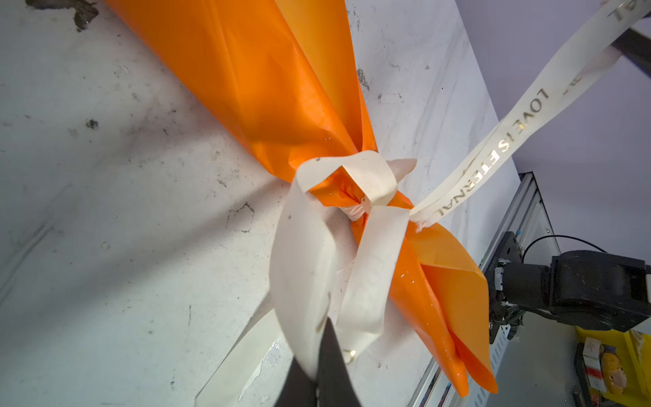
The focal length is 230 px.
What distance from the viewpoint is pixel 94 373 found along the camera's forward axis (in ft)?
0.439

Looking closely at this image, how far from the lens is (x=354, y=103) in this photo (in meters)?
0.182

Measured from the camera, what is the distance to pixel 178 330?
6.18 inches

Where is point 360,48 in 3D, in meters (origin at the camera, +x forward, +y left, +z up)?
(0.288, -0.052, 0.178)

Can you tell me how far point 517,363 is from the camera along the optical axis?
1.318 feet

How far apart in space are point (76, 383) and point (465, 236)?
44.0cm

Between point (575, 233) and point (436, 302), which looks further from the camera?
point (575, 233)

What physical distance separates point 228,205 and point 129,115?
8.6cm

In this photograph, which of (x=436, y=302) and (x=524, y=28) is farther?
(x=524, y=28)

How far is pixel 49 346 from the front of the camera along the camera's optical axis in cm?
12.6

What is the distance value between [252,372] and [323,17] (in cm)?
25.9

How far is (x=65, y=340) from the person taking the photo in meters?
0.129

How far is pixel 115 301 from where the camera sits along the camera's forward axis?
0.142m

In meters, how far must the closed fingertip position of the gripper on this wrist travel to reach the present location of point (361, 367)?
0.179

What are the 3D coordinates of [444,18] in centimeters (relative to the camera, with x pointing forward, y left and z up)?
(41.5, -22.5, 30.9)

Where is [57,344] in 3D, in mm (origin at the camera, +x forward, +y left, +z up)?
(128, 147, -75)

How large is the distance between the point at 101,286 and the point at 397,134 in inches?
12.53

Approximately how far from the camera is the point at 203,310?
16.6 cm

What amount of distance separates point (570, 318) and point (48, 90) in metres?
0.552

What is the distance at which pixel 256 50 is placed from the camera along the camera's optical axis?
132 mm

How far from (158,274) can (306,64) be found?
6.34 inches

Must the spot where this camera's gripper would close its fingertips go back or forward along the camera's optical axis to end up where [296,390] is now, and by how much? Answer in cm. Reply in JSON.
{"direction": "back", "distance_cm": 3.4}

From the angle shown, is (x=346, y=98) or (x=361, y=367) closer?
(x=346, y=98)

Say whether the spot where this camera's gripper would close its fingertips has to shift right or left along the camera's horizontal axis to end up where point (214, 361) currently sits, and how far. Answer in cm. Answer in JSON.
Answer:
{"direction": "left", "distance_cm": 7.5}

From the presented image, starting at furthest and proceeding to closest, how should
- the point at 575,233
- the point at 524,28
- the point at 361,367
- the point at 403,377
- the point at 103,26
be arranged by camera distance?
the point at 575,233
the point at 524,28
the point at 403,377
the point at 361,367
the point at 103,26

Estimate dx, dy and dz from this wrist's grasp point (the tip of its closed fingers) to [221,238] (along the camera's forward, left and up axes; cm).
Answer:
(8.4, 7.5, 2.4)

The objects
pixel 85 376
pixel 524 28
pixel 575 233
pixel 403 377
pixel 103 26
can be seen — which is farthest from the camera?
pixel 575 233
